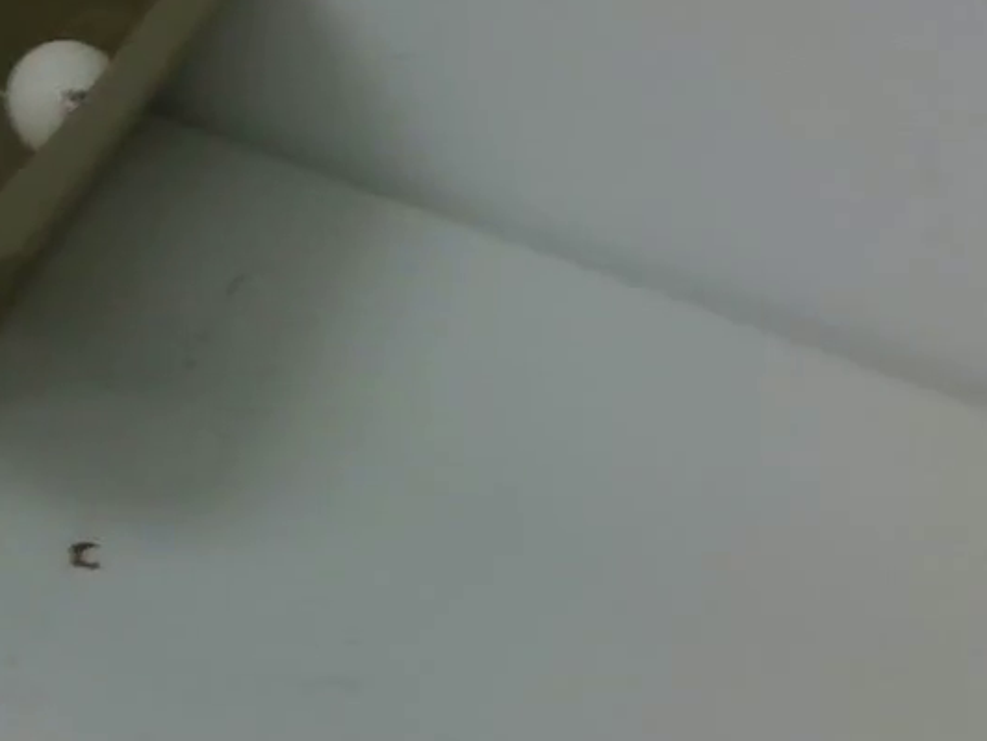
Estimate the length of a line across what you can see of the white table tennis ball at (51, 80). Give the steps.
Real size ≈ 3.6 cm
Opposite edges: (13, 123), (84, 43)
Apparent size = sqrt((84 - 13)^2 + (123 - 43)^2) = 107 px
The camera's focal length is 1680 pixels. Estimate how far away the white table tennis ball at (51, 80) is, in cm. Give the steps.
Distance = focal length * real size / apparent size = 1680 * 3.6 / 107 = 56.5 cm
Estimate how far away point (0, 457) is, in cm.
48.2
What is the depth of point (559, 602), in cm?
48.5
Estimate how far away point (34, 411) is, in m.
0.498
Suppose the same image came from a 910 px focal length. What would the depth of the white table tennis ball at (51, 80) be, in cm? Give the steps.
Distance = focal length * real size / apparent size = 910 * 3.6 / 107 = 30.6 cm
